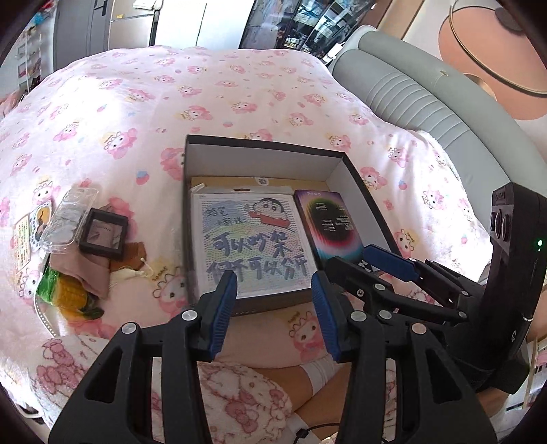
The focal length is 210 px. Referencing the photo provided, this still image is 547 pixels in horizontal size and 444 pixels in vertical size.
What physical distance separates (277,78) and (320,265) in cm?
83.6

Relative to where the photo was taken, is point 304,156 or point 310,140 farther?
point 310,140

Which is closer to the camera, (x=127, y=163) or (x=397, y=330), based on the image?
(x=397, y=330)

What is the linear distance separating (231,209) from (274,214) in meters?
0.067

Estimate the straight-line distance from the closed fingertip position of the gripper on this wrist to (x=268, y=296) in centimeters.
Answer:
11.9

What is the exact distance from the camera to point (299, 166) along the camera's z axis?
0.381 metres

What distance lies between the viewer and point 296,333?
279mm

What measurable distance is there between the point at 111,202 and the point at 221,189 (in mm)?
193

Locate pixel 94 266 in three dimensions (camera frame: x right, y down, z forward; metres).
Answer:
(-0.237, 0.058, 0.201)

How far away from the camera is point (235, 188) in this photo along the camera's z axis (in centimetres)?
34.4

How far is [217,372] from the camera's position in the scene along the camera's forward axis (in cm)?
17.3

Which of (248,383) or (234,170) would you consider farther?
(234,170)

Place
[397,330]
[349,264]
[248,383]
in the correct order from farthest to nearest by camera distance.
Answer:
[248,383] > [349,264] > [397,330]

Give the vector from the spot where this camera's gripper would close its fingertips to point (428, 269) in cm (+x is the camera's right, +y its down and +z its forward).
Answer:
(13.2, 0.4, 0.7)

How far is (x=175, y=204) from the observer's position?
31.7 cm

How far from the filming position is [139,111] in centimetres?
38.8

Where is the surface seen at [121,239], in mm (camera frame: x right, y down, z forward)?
(-213, 23, 243)

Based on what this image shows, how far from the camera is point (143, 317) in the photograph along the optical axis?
0.707 feet

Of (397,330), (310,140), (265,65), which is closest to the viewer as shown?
(397,330)

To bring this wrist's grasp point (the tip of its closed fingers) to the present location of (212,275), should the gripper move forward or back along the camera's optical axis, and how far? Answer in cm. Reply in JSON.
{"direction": "forward", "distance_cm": 11.5}

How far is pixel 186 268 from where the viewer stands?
0.793 feet

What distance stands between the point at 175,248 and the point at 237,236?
0.094 metres

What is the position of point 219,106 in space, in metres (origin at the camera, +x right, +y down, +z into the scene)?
(-0.150, -0.335, 0.524)

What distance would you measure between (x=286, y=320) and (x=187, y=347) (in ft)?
0.821

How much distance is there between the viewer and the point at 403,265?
152mm

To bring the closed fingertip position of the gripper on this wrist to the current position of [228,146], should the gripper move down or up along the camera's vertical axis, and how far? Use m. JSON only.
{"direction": "up", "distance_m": 0.151}

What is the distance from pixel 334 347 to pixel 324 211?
1.017 ft
